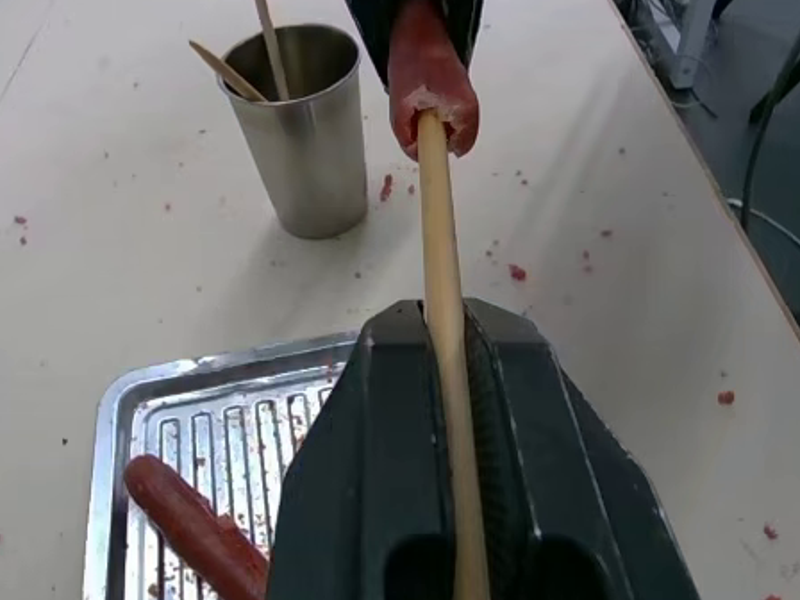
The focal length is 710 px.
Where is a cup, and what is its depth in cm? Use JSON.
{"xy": [308, 143], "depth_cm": 28.9}
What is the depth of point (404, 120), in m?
0.12
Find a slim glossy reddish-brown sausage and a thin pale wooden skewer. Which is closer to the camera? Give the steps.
Slim glossy reddish-brown sausage: pixel (204, 536), depth: about 22.3 cm
Thin pale wooden skewer: pixel (213, 61), depth: about 27.0 cm
Comparison: 22.3 < 27.0
Closer: slim glossy reddish-brown sausage
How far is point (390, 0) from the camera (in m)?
0.14
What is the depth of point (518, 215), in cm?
32.4
